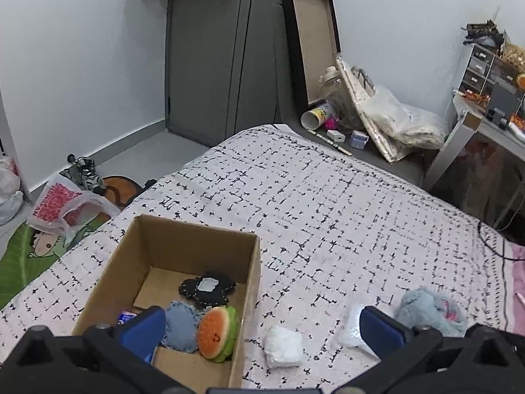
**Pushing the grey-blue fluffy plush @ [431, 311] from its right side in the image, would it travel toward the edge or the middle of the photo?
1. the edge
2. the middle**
2

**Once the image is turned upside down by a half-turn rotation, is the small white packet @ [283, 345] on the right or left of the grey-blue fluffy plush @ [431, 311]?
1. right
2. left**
1

